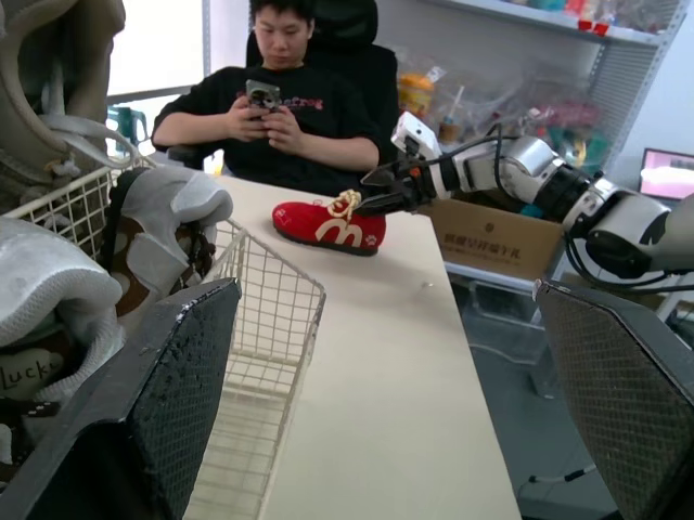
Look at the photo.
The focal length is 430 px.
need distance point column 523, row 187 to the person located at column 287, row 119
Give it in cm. I get 66.4 cm.
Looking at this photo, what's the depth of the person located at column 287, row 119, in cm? Looks like 100.4 cm.
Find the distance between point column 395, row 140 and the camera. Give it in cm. The camera is 57.0 cm from point column 395, row 140.
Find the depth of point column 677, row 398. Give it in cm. Point column 677, row 398 sits about 6.0 cm away.
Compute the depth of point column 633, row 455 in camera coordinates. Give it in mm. It's 68 mm away.
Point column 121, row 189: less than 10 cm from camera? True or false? False.
